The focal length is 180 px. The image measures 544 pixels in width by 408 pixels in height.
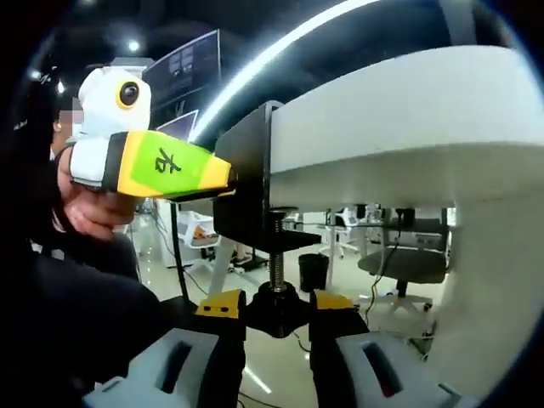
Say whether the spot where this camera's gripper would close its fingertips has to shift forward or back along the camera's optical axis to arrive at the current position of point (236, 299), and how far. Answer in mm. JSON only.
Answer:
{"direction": "back", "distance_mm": 42}

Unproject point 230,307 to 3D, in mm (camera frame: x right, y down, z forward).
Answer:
(-26, 53, 78)

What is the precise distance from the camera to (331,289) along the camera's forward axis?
1.394 meters

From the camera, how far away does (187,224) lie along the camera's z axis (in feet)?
4.525

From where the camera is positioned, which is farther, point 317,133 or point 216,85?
point 216,85

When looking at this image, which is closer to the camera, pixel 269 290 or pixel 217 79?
pixel 269 290

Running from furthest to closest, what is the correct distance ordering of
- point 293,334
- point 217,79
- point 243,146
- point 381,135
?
point 293,334 > point 217,79 > point 243,146 > point 381,135

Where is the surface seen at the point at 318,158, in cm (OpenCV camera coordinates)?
(1.0, -1.1, 4.4)

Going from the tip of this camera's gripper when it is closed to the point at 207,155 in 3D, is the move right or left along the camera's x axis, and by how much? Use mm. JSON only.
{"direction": "left", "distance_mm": 36}

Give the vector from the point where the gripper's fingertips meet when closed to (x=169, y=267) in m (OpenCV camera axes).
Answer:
(-1.323, 0.701, 1.595)

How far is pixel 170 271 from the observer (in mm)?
1614

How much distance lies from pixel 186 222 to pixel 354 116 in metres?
1.597

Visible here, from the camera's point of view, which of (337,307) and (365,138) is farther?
(337,307)

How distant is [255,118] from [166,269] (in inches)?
85.84

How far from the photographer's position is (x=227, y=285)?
1484 millimetres

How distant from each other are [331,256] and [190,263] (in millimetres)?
1405

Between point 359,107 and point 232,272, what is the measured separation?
6.562 feet

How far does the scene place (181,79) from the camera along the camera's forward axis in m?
0.678

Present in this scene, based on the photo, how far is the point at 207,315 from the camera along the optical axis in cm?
6.8

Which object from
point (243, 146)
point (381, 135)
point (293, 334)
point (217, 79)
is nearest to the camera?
point (381, 135)

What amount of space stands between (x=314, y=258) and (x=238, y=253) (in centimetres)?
93.0

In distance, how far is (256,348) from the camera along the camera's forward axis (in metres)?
0.687

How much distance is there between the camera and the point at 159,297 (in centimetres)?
105.4

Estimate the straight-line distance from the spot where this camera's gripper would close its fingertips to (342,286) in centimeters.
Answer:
158.3

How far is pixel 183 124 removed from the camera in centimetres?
74.0

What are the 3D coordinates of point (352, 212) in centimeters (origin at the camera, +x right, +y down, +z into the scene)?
(104.2, 13.8, 245.7)

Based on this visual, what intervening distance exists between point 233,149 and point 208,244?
1.570 metres
